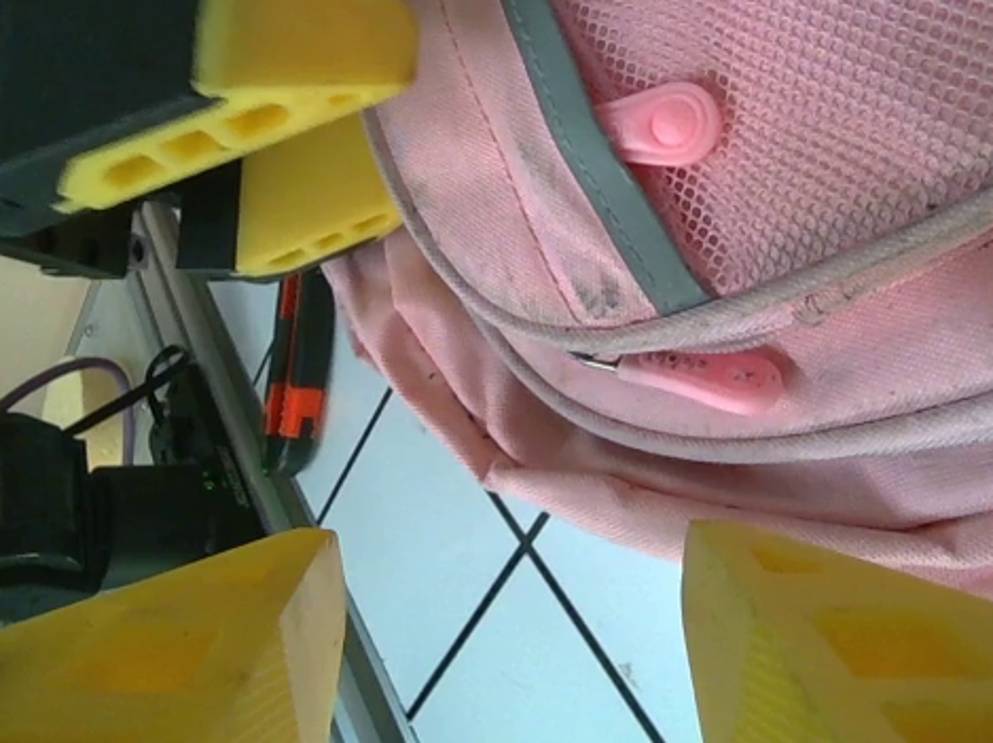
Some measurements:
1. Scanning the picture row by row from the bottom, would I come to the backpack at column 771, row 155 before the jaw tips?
No.
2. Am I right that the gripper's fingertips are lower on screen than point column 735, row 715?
No.
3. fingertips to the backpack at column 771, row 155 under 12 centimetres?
Yes.
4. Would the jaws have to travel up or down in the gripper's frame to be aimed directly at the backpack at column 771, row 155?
Up.
